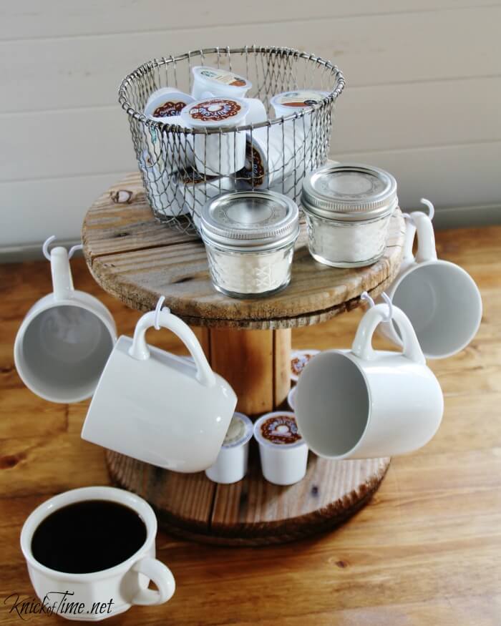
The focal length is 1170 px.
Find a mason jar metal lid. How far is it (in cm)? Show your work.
Pixel: (250, 220)
Edge pixels: (201, 222), (298, 219)
Span in the image = sqrt((298 - 201)^2 + (222 - 219)^2) = 97 px
Real span: about 7.0 cm
Depth = focal length * real span / span in the image = 1170 * 7.0 / 97 = 84.4 cm
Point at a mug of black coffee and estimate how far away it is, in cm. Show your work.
Pixel: (94, 554)
Edge pixels: (22, 529), (174, 581)
Span in the image = sqrt((174 - 22)^2 + (581 - 529)^2) = 161 px
Real span: about 11.9 cm
Depth = focal length * real span / span in the image = 1170 * 11.9 / 161 = 86.5 cm
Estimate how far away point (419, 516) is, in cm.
99.9
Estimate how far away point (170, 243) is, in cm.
91.9
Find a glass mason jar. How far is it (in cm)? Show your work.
Pixel: (250, 242)
Edge pixels: (245, 297), (255, 190)
Span in the image = sqrt((255 - 245)^2 + (297 - 190)^2) = 107 px
Real span: about 7.7 cm
Depth = focal length * real span / span in the image = 1170 * 7.7 / 107 = 84.2 cm
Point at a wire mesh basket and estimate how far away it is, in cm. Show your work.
Pixel: (205, 149)
Edge pixels: (138, 162), (342, 89)
Span in the image = sqrt((342 - 138)^2 + (162 - 89)^2) = 217 px
Real span: about 17.1 cm
Depth = focal length * real span / span in the image = 1170 * 17.1 / 217 = 92.2 cm
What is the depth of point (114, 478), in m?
1.037
